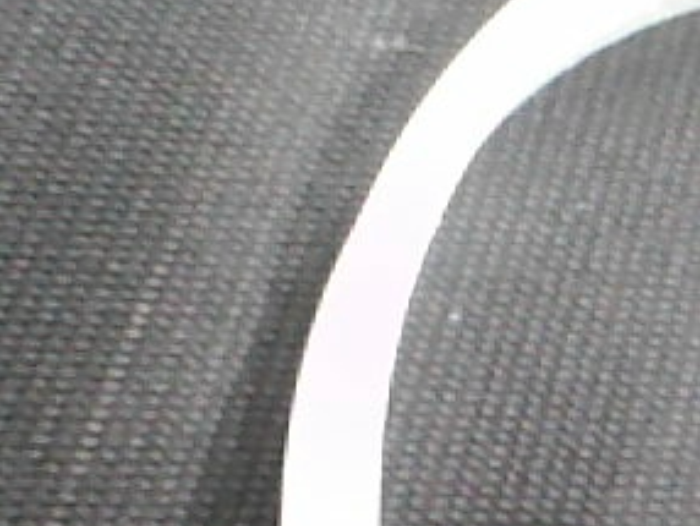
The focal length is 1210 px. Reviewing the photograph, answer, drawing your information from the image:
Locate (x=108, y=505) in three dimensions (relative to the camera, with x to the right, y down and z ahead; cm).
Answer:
(-2.6, 2.6, 13.0)

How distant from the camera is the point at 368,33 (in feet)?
0.50

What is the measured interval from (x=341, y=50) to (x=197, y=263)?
1.30 inches

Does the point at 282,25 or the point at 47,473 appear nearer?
the point at 47,473

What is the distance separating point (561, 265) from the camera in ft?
0.49

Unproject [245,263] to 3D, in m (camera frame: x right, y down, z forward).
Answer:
(-0.012, 0.000, 0.141)

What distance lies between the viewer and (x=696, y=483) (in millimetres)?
145

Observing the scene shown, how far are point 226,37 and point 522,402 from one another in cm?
5.7

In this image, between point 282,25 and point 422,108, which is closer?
point 422,108

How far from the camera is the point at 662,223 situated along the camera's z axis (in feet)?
0.50

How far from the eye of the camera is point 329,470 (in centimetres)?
11.6

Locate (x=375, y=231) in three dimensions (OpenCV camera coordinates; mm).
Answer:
(3, -3, 124)

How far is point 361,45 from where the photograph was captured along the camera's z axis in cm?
15.2

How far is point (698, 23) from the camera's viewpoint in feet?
0.54

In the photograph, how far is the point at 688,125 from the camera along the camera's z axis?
0.520 ft

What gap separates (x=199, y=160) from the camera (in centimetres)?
14.4

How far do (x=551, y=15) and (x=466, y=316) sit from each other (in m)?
0.04
